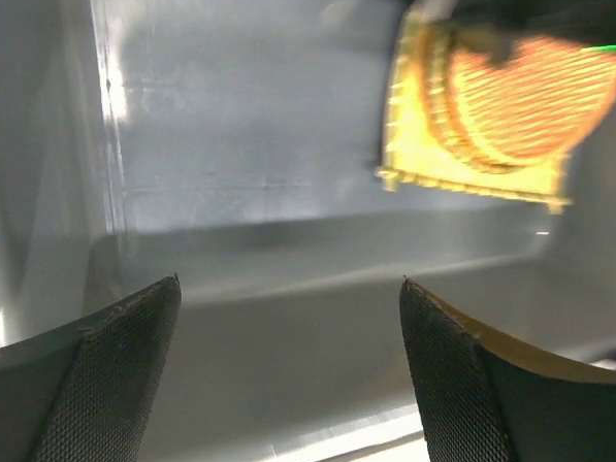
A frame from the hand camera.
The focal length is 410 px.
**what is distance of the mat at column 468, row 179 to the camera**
About 37.4 centimetres.

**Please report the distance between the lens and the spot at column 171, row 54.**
About 26.3 centimetres.

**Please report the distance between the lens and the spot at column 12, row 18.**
About 22.3 centimetres.

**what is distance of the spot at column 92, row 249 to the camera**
About 28.1 centimetres.

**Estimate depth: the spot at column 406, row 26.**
About 30.9 centimetres.

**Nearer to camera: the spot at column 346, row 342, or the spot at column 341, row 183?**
The spot at column 341, row 183.

